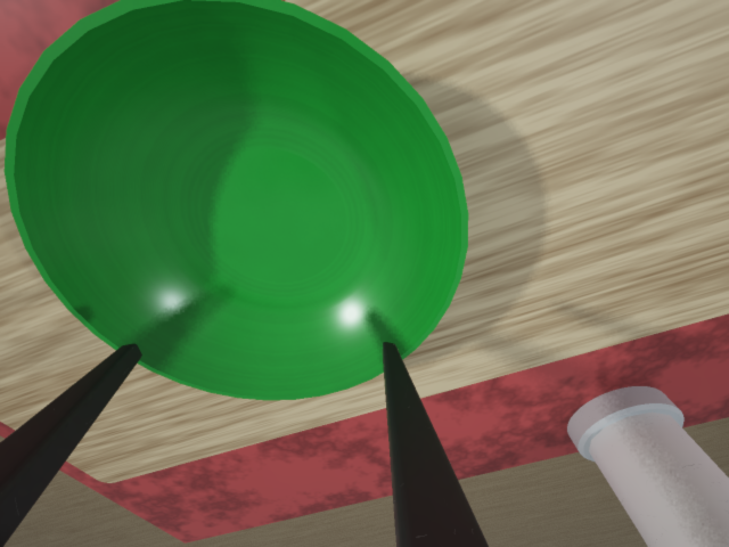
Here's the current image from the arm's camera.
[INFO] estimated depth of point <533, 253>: 21 centimetres
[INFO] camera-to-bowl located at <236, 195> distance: 18 centimetres
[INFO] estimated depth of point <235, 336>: 20 centimetres
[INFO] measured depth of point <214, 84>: 14 centimetres
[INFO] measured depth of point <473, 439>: 32 centimetres
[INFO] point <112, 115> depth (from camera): 13 centimetres
